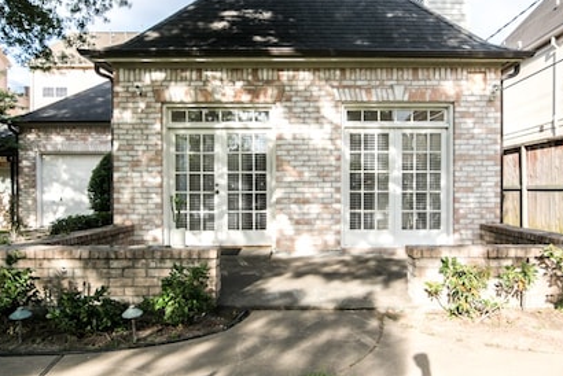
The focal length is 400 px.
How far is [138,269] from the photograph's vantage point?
3999 millimetres

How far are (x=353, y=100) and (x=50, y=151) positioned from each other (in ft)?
32.3

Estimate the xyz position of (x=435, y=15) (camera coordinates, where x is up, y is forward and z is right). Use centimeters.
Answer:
(323, 742, 292)

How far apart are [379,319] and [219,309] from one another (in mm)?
1585

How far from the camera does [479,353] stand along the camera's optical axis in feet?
9.64

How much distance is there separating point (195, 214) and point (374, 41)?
4.26 m

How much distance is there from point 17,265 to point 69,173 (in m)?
9.27

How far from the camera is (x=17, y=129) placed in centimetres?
1230

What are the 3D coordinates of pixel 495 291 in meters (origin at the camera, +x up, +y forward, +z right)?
(-1.04, 3.87, 2.15)

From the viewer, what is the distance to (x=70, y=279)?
4.01 metres

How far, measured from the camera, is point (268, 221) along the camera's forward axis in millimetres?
6856

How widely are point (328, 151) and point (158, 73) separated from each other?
10.3ft

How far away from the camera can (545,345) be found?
3058 mm

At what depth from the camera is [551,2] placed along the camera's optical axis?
17.2 m

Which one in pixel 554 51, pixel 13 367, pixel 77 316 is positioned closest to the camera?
pixel 13 367

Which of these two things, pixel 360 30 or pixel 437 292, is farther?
pixel 360 30

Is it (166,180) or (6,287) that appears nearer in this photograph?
(6,287)

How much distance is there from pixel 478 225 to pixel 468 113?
1.88m

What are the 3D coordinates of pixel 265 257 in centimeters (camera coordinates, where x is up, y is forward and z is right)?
(-113, 643, -24)

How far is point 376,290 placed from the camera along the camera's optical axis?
15.0 feet

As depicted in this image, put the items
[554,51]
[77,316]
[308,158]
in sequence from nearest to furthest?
[77,316]
[308,158]
[554,51]

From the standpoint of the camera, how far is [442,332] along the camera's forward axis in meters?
3.35

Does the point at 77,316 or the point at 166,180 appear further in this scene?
the point at 166,180
